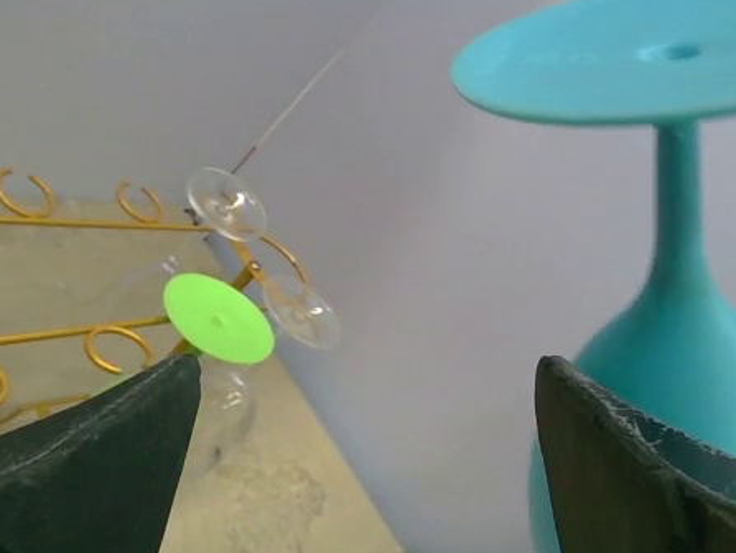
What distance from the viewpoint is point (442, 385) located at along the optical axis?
0.92m

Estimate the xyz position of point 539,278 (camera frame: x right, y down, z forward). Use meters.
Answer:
(0.229, 0.003, 0.844)

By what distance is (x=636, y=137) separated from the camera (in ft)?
2.54

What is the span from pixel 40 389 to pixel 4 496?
0.68 m

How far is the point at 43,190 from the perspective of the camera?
86.5cm

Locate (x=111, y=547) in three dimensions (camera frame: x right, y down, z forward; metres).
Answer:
(-0.041, 0.044, 0.106)

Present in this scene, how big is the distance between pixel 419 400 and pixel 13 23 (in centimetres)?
67.4

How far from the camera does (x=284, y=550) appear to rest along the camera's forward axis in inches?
30.38

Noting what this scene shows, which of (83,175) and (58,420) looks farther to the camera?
(83,175)

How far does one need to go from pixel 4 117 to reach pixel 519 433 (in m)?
0.74

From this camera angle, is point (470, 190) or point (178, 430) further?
point (470, 190)

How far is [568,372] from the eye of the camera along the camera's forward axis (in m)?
0.13

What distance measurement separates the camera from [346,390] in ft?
3.27

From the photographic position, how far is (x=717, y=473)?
7.9 centimetres

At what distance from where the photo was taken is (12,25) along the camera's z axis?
25.38 inches

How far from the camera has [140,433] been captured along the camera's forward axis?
11.7 centimetres

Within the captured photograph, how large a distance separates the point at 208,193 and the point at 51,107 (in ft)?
1.27

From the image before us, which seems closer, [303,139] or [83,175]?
[83,175]

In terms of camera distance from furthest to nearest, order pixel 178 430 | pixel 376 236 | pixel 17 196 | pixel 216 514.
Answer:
pixel 376 236 > pixel 17 196 > pixel 216 514 > pixel 178 430

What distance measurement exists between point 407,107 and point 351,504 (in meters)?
0.57

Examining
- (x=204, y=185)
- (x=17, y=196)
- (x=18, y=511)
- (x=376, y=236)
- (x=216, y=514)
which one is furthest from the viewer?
(x=376, y=236)

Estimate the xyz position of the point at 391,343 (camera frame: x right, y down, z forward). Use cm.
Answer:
(3.5, 9.9, 95.7)

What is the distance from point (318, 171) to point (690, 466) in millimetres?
956
